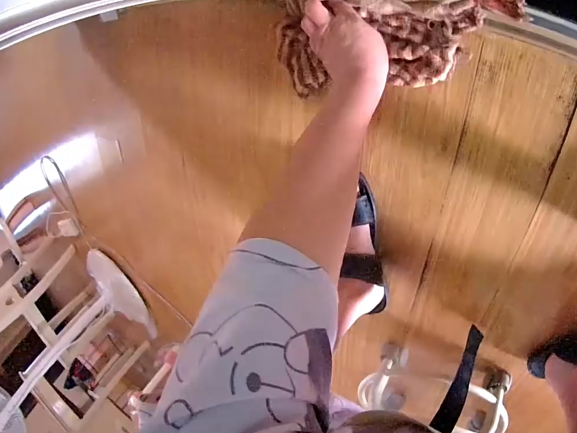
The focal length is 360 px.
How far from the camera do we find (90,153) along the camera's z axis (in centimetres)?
100.6

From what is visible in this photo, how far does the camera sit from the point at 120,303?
4.648 feet

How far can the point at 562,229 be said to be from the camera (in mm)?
376

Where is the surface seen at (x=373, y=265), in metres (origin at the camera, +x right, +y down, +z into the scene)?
(0.126, 0.073, 0.521)

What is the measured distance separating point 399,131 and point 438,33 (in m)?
0.145

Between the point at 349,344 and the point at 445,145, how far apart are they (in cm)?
51.1

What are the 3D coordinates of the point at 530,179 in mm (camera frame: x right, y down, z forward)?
(297, -53, 372)

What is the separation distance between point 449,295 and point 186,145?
22.38 inches

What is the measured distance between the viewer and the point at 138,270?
1.200 metres

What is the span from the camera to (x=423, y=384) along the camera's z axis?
719 millimetres

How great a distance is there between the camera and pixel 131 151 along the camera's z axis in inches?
32.81

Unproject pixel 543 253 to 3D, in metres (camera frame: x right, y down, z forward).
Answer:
(0.355, 0.047, 0.407)

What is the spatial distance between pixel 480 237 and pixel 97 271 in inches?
58.53

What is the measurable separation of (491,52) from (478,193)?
0.191m

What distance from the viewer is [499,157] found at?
1.259 feet

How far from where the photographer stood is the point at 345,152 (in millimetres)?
321

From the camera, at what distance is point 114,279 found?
4.425 feet

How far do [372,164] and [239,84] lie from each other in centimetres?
24.9
